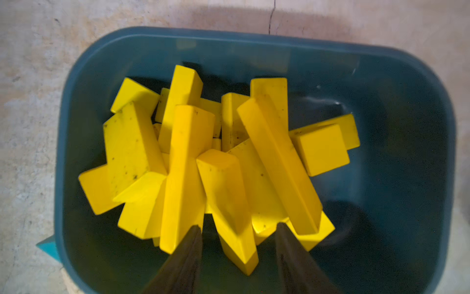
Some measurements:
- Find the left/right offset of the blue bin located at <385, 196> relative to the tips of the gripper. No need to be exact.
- 12 cm right
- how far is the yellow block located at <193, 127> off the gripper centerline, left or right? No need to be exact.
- 3 cm left
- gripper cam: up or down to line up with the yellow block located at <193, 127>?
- up
